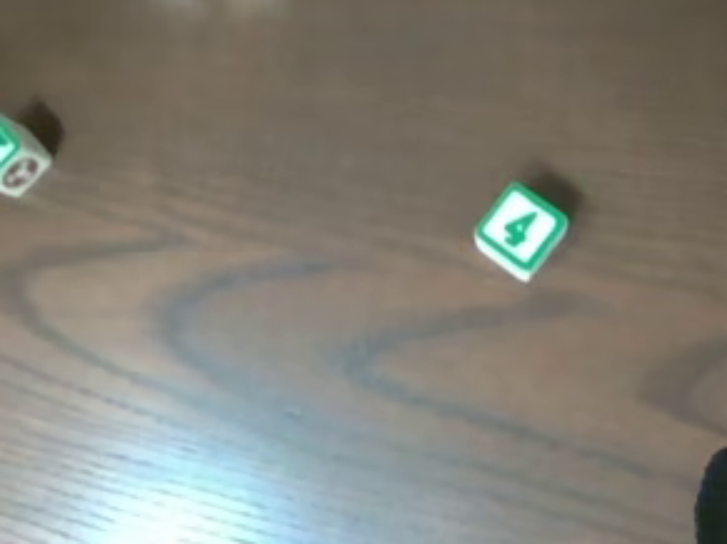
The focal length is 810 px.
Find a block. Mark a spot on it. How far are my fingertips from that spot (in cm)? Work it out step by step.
Where the fingertips would meet: at (290, 515), depth ≈ 9.5 cm
Block: at (525, 225), depth ≈ 34.5 cm
Ahead = object depth − fingertip depth = 34.5 − 9.5 = 25.0 cm
Right of the fingertips ≈ 9.9 cm
Down from the fingertips ≈ -3.2 cm
Straight-line distance = √(ahead² + right² + down²) = √(25.0² + 9.9² + (-3.2)²) = 27.1 cm
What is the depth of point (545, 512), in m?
0.348
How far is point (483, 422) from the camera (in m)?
0.362
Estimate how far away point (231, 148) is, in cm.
42.0
